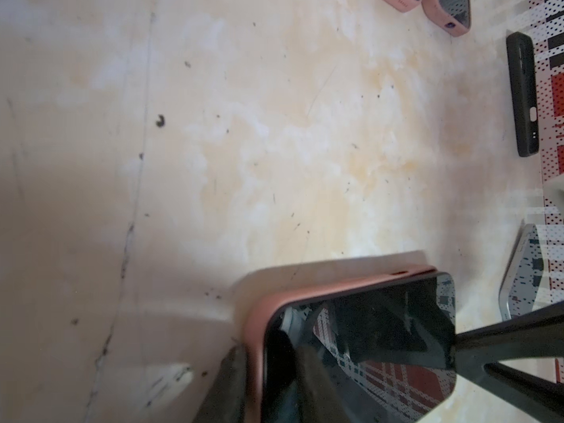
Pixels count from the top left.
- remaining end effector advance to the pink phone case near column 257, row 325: 0.7 centimetres
